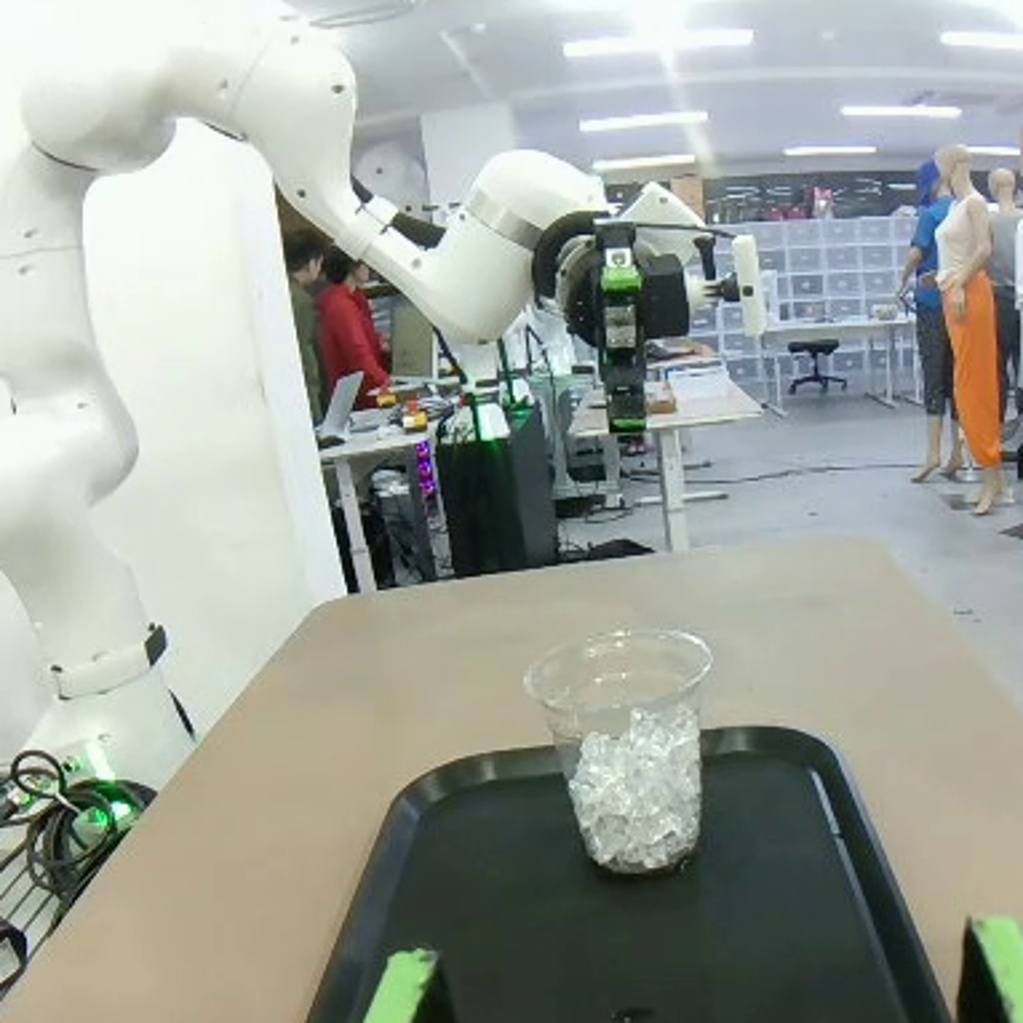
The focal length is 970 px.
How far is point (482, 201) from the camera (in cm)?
75.2
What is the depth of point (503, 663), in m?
0.75
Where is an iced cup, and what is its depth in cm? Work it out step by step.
Location: (631, 751)
Endpoints: (619, 631), (619, 872)
Apparent span = 872 - 631 = 241 px
Real span ≈ 11.6 cm
Depth = focal length * real span / apparent span = 970 * 11.6 / 241 = 46.7 cm
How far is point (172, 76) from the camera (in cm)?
63.7
